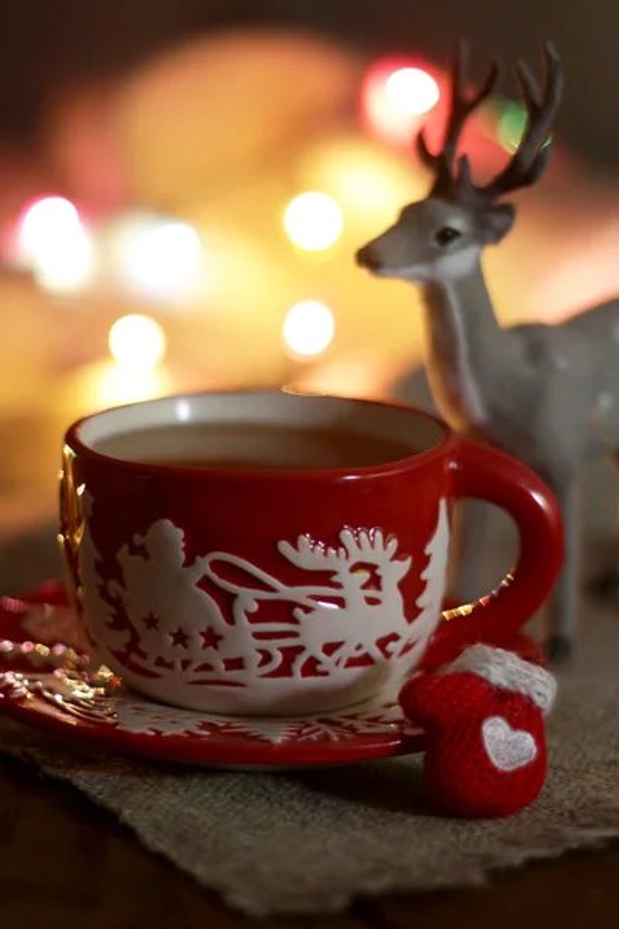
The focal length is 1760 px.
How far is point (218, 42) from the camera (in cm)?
74.8
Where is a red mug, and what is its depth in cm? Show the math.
Location: (283, 550)
Endpoints: (61, 541), (557, 555)
Apparent span = √((557 − 61)² + (555 − 541)²) = 496 px
Physical span ≈ 12.9 cm
Distance from the camera = focal length × physical span / apparent span = 1760 × 12.9 / 496 = 45.8 cm
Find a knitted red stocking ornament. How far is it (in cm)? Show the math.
Location: (483, 731)
Endpoints: (482, 816), (483, 646)
Apparent span = √((483 − 482)² + (816 − 646)²) = 170 px
Physical span ≈ 4.2 cm
Distance from the camera = focal length × physical span / apparent span = 1760 × 4.2 / 170 = 43.5 cm
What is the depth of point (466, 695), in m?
0.435
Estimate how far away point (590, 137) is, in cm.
72.8
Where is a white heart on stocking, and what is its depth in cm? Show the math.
Location: (508, 745)
Endpoints: (483, 723), (528, 764)
Apparent span = √((528 − 483)² + (764 − 723)²) = 61 px
Physical span ≈ 1.5 cm
Distance from the camera = focal length × physical span / apparent span = 1760 × 1.5 / 61 = 43.3 cm
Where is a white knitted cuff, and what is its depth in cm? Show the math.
Location: (509, 674)
Endpoints: (461, 654), (556, 692)
Apparent span = √((556 − 461)² + (692 − 654)²) = 102 px
Physical span ≈ 2.6 cm
Distance from the camera = focal length × physical span / apparent span = 1760 × 2.6 / 102 = 44.9 cm
